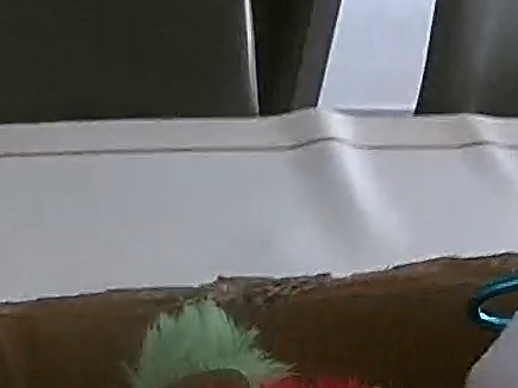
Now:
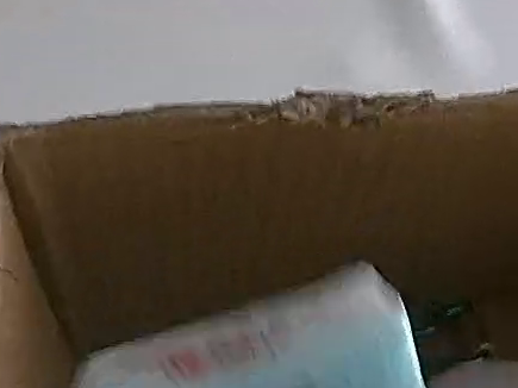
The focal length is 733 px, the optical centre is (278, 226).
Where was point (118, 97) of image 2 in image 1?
[70, 274]
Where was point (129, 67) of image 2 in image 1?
[80, 247]
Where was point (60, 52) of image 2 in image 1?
[17, 232]
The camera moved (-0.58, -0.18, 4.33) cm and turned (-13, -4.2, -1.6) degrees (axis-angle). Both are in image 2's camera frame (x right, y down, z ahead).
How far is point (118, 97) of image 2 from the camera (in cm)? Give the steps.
Match in image 1: (70, 274)
Lens distortion: too large to triangulate
Depth by eye ≈ 36.7 cm
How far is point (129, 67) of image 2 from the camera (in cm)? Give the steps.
Match in image 1: (80, 247)
Lens distortion: too large to triangulate
Depth by eye ≈ 37.7 cm
